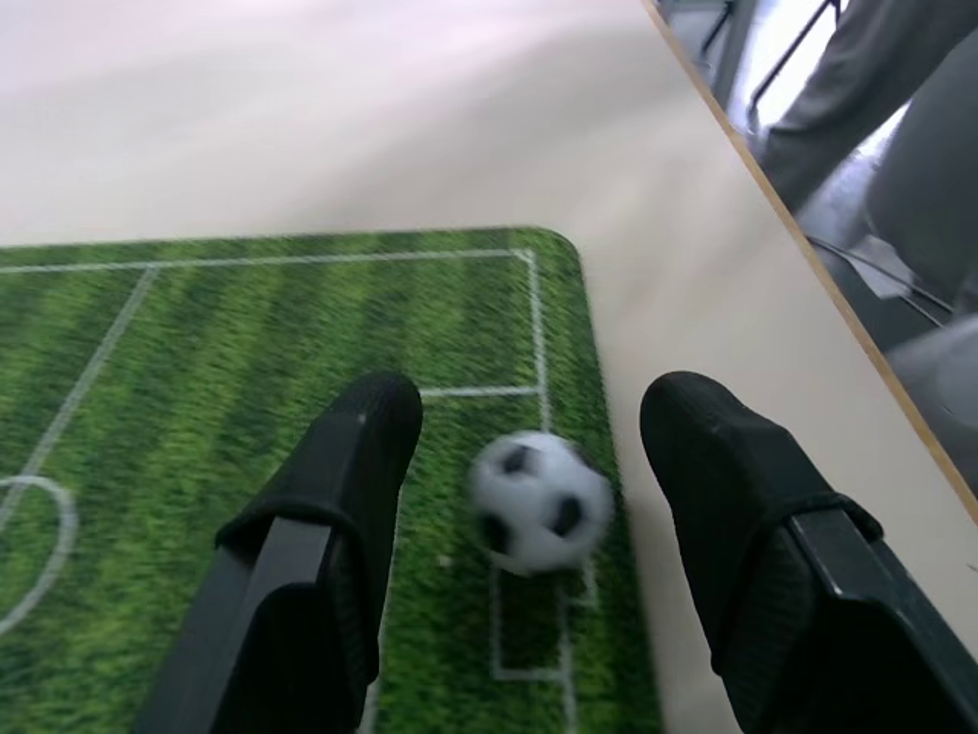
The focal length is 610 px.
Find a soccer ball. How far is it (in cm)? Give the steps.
Location: (541, 503)
Edges: (528, 432), (555, 568)
Apparent span = √((555 − 528)² + (568 − 432)²) = 139 px
Real span ≈ 2.3 cm
Depth = focal length × real span ÷ apparent span = 610 × 2.3 ÷ 139 = 10.1 cm
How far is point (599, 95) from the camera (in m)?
0.252
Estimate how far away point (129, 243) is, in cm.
19.5
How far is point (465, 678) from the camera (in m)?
0.095
